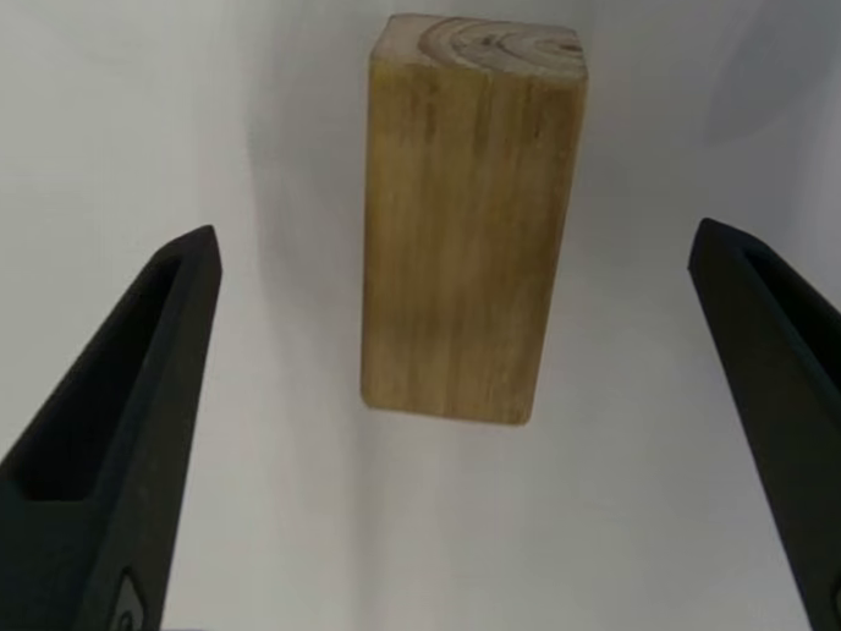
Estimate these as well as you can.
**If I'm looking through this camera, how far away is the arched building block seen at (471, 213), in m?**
0.110 m.

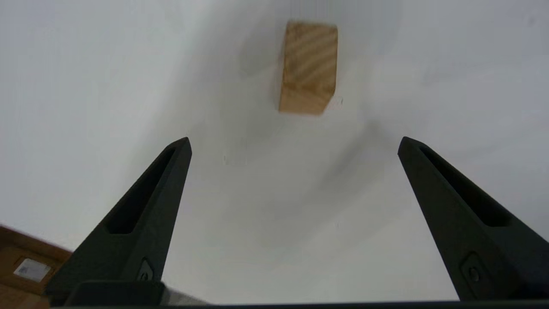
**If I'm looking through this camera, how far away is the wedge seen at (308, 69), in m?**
0.130 m.

